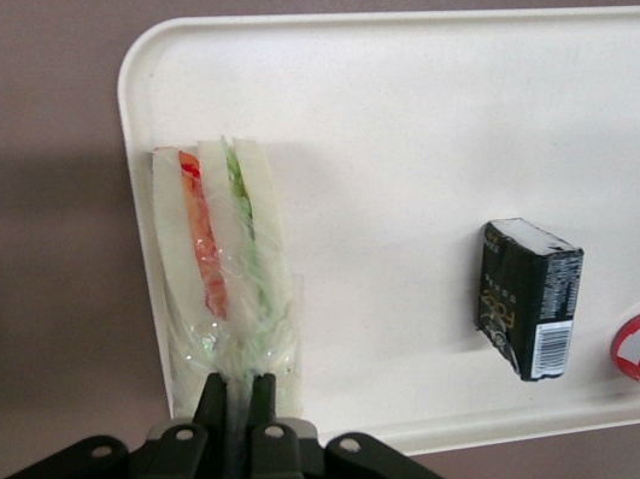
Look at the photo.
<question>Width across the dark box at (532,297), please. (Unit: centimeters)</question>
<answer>~5.4cm</answer>
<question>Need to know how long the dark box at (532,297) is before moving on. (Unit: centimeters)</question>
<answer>~8.0cm</answer>
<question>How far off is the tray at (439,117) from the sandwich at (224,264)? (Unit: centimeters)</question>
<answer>~14.1cm</answer>
